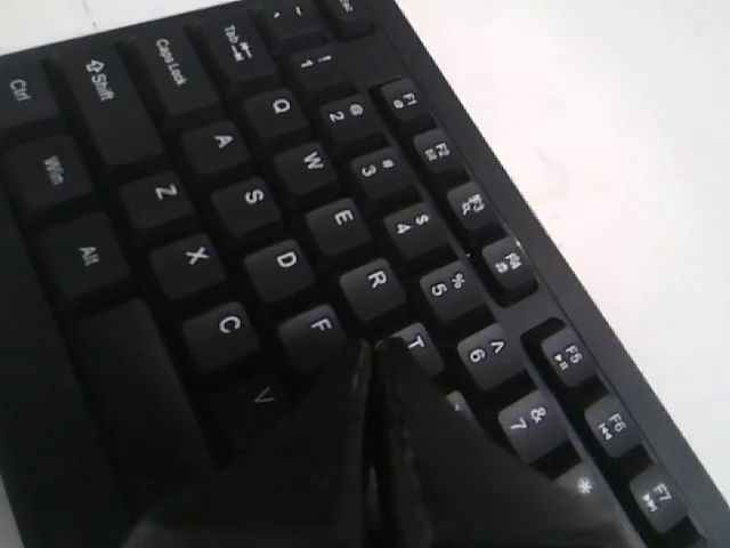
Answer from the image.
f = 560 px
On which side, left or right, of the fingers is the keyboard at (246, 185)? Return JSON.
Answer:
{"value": "left"}
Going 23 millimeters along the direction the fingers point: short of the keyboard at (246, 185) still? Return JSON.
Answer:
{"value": true}
